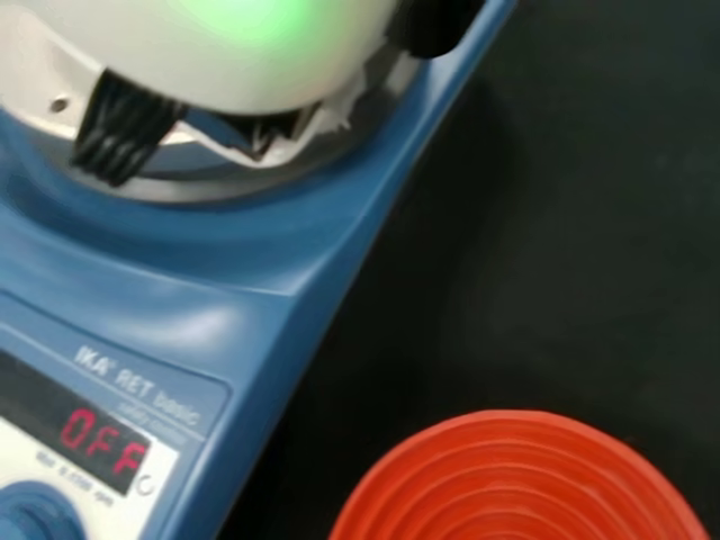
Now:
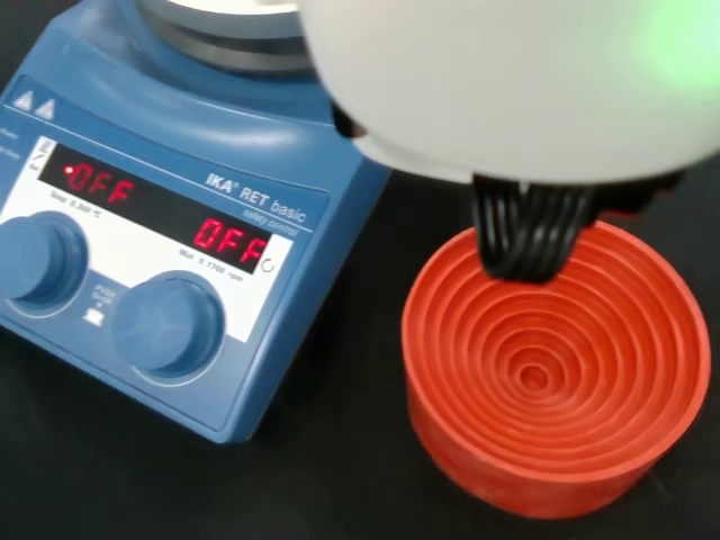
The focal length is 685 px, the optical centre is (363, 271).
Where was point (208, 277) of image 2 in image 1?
[70, 495]
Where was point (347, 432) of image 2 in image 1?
out of view
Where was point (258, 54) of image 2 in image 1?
[149, 184]
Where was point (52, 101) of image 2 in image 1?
out of view
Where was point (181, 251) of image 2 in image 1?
[39, 454]
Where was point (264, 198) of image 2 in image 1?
[147, 386]
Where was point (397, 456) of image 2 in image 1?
out of view
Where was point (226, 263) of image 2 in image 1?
[94, 477]
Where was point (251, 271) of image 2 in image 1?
[124, 492]
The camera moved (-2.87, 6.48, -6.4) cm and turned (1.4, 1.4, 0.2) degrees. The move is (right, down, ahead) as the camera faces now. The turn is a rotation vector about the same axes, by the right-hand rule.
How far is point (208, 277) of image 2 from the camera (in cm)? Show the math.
Same point in image 1: (70, 495)
Lens distortion: small
With the camera's turn undone = (70, 495) rotated by (-1.4, -1.4, -0.2) degrees = (48, 517)
Disparity in y = 517 - 277 = 240 px
Pixels from centre = 517 - 271 = 246 px
Depth = (focal length * move down - pixels from centre * move ahead) / disparity = (685 * 6.48 - 246 * (-6.4)) / 240 = (4438.8 - (-1574.4)) / 240 = 6013.2 / 240 = 25.1 cm
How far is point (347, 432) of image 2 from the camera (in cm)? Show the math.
Same point in image 1: out of view, so can't triangulate
Estimated depth ≈ 25.9 cm
